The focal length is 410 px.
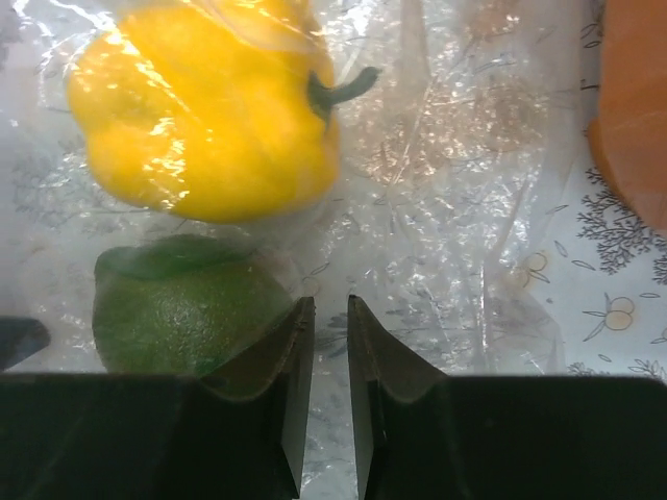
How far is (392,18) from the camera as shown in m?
0.163

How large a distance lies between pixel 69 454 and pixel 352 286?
15.5cm

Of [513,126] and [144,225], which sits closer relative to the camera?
[513,126]

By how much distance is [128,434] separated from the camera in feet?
0.102

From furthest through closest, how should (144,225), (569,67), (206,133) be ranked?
1. (144,225)
2. (569,67)
3. (206,133)

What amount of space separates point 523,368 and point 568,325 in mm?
27

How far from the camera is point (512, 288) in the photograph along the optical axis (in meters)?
0.176

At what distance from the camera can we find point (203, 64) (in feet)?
0.367

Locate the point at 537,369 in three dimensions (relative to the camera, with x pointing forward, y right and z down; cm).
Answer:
(18.1, 9.0, 5.1)

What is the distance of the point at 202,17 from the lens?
111 millimetres

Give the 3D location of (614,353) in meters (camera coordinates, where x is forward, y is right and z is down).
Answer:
(0.176, 0.122, 0.043)

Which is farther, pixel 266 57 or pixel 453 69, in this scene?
pixel 453 69

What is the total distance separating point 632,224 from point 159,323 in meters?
0.185

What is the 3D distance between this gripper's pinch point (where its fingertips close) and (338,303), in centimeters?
3.6

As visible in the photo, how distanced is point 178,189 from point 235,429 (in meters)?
0.088

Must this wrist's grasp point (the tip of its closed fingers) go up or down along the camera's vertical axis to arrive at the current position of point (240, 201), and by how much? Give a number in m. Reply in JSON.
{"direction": "up", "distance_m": 0.035}

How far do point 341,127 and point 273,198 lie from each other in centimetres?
6.5

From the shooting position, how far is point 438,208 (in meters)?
0.173

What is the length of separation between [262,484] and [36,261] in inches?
7.58

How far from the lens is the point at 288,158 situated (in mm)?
118

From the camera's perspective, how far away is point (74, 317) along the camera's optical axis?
19.9cm

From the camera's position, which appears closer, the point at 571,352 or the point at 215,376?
the point at 215,376

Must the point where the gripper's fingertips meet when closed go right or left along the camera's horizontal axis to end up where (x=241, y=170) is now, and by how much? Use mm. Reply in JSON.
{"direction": "left", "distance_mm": 25}

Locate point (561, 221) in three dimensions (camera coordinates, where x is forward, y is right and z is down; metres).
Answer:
(0.169, 0.095, -0.014)

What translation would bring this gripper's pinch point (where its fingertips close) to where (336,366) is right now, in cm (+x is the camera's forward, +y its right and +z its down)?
(4.1, 0.2, 3.3)

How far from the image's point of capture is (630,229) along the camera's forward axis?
16.7cm

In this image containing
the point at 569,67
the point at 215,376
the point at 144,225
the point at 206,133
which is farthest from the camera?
the point at 144,225
